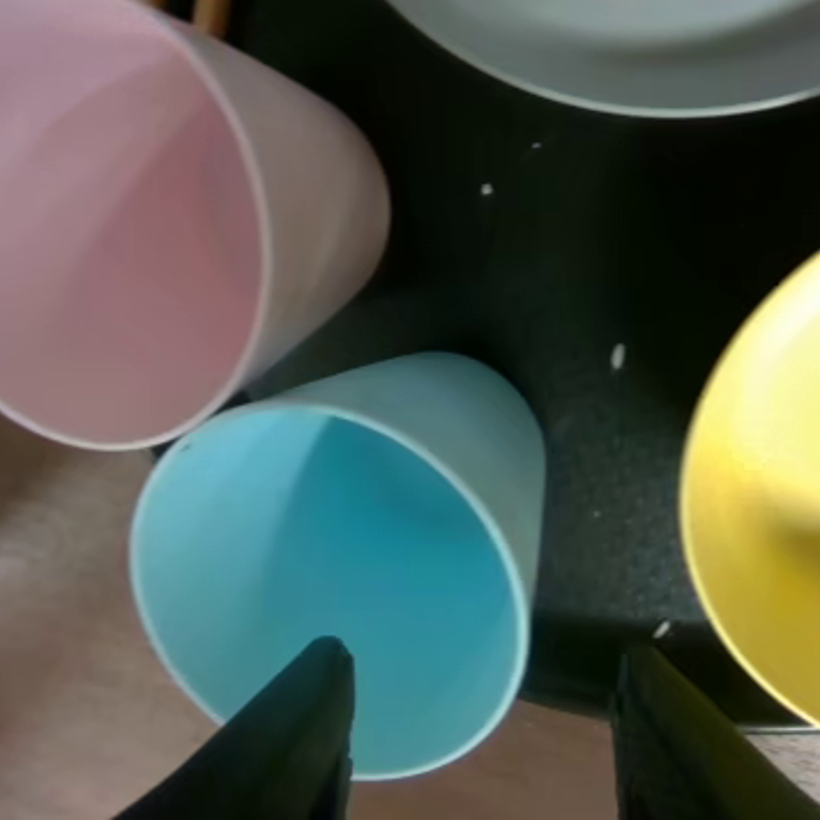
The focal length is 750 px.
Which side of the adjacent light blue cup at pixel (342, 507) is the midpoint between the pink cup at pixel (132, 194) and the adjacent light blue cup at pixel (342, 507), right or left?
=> Left.
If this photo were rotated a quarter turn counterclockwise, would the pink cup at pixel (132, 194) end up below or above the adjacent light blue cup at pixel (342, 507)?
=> Below.
